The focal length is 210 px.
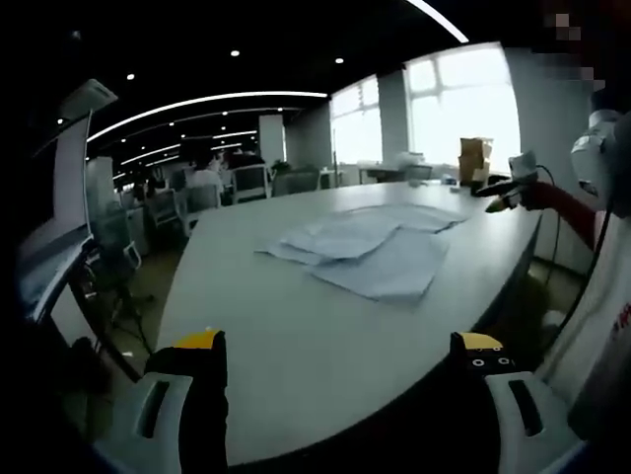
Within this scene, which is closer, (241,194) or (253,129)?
(241,194)

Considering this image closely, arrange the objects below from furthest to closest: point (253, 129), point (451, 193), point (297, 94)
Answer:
1. point (253, 129)
2. point (297, 94)
3. point (451, 193)

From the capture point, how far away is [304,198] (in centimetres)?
105.5

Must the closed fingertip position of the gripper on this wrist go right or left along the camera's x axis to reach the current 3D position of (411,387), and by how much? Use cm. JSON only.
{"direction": "right", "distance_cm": 7.2}

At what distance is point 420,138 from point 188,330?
333.6cm

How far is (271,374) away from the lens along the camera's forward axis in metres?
0.163

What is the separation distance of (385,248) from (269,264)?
237 millimetres

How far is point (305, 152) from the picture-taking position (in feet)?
19.289

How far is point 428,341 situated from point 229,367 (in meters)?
0.215

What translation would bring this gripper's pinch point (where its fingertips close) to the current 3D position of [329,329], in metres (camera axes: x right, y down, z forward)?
(-0.003, 0.056, 0.101)

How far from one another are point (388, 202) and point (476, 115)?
7.479 ft

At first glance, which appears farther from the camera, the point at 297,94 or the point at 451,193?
the point at 297,94

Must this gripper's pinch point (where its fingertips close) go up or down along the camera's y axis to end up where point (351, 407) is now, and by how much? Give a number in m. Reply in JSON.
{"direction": "down", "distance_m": 0.091}

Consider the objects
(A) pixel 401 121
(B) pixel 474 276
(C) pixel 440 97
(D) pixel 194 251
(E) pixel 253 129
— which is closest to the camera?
(B) pixel 474 276

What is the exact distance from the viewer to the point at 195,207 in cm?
191.5

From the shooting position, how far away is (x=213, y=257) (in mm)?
425

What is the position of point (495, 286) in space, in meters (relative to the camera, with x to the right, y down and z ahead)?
(0.259, 0.079, 0.254)

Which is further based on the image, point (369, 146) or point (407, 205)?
point (369, 146)

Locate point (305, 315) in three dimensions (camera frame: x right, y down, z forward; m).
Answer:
(-0.038, 0.099, 0.250)

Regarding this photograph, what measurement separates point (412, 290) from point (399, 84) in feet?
11.600

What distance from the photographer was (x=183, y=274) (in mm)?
350

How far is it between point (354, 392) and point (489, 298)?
232 mm

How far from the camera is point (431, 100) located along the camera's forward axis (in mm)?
2290

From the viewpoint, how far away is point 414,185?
1399 mm

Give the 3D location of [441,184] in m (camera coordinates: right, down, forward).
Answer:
(0.918, -0.460, 1.587)

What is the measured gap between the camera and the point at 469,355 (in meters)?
0.076

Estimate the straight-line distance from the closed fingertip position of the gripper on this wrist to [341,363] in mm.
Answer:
90
